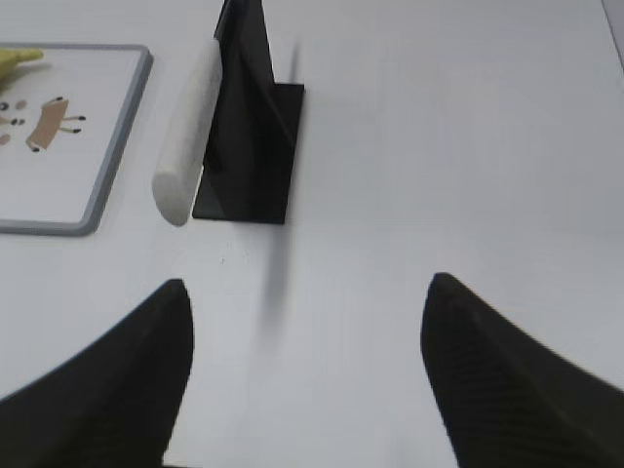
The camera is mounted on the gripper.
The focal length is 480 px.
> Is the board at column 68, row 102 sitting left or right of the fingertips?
Left.
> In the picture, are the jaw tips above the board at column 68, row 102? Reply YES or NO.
NO.
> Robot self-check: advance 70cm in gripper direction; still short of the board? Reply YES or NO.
NO.
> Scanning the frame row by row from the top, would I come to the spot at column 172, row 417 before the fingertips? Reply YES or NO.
NO.
